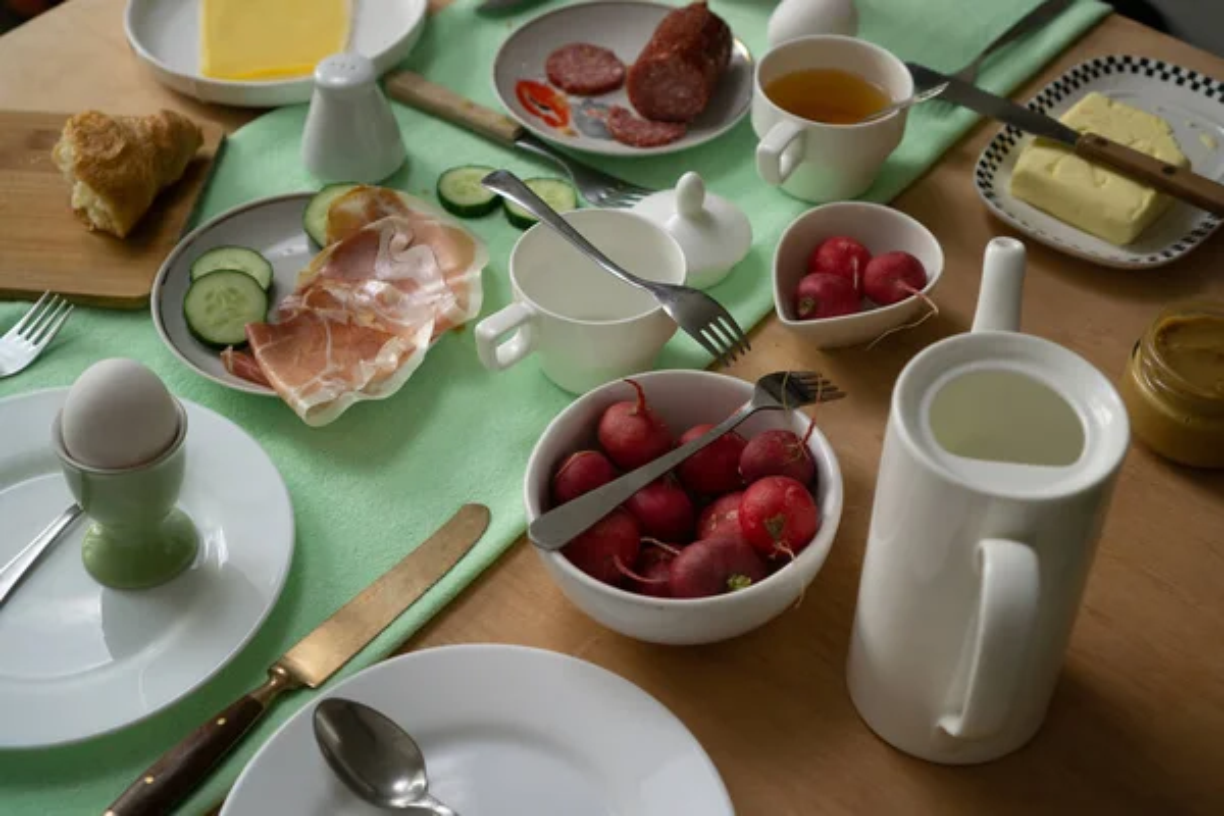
nearer the camera, the white pitcher or the surface at <94, 5>:
the white pitcher
depth reading for the small bowl of radish at <686, 515>:
0.890 meters
distance camera to the fork at <645, 474>:
0.878 meters
the plate with prosciutto at <319, 294> z-depth:
1.033 meters
